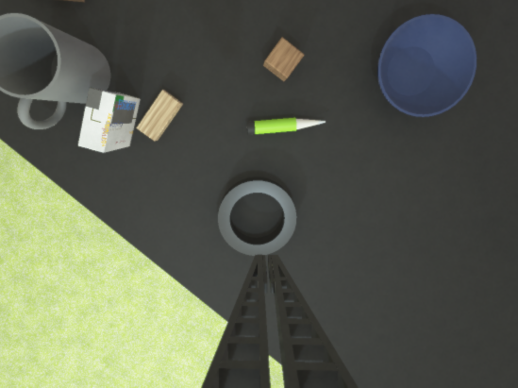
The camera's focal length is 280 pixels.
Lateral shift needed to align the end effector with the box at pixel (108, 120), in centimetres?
Left 17.0 centimetres
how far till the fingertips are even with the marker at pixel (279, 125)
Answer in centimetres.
23.3 centimetres
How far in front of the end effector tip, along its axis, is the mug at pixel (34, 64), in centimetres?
20.7 centimetres
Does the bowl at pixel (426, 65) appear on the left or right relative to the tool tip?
Right
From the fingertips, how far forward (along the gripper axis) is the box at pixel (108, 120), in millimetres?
170 millimetres
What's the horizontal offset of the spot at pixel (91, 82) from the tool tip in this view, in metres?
Left 0.203 metres
